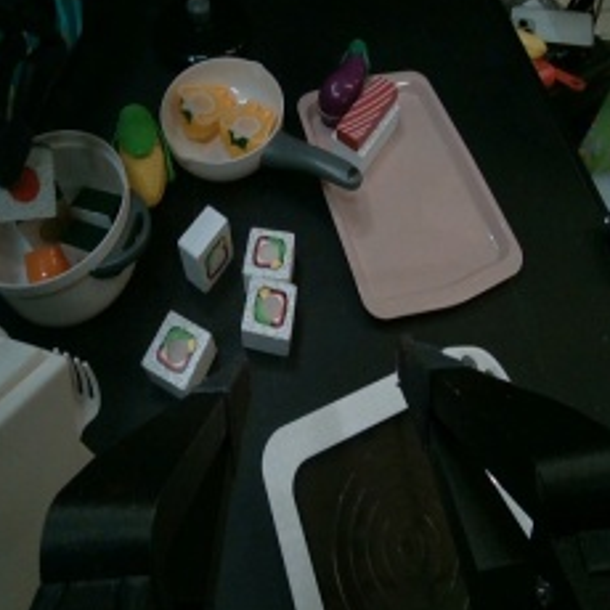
Question: Give me the depth of the tabletop at 547,290. Report lengths in centimetres.
Answer: roughly 38.2 cm

Question: what is distance of pixel 590,534 to the camera
Report lengths in centimetres.
Answer: roughly 7.0 cm

Question: What depth does the camera see pixel 521,152 at (centimetres)?
Answer: roughly 45.0 cm

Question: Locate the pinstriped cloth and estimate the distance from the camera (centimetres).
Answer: can't see any pinstriped cloth

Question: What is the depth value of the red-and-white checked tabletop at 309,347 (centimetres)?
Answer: no red-and-white checked tabletop visible

Question: The pink tray at 433,197 is less than 20 cm from camera, true? True or false?
Answer: false

